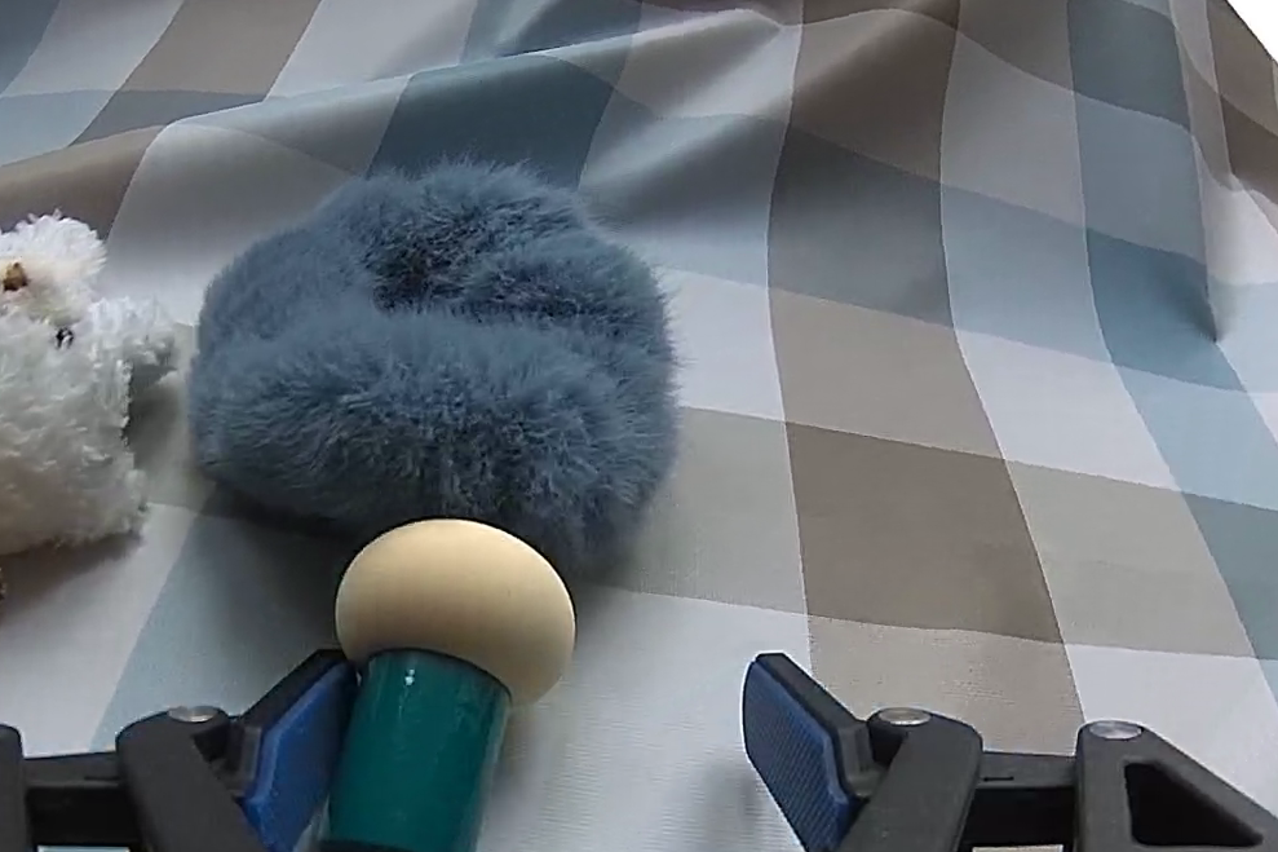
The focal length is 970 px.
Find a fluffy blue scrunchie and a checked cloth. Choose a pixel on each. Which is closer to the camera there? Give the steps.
Fluffy blue scrunchie: pixel (437, 366), depth ~ 15.7 cm
Checked cloth: pixel (990, 307), depth ~ 29.0 cm
Comparison: 15.7 < 29.0
Closer: fluffy blue scrunchie
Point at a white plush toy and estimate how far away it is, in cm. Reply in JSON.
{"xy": [3, 391], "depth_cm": 14.9}
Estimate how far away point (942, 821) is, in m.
0.078
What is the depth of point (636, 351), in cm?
18.6
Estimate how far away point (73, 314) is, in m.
0.166
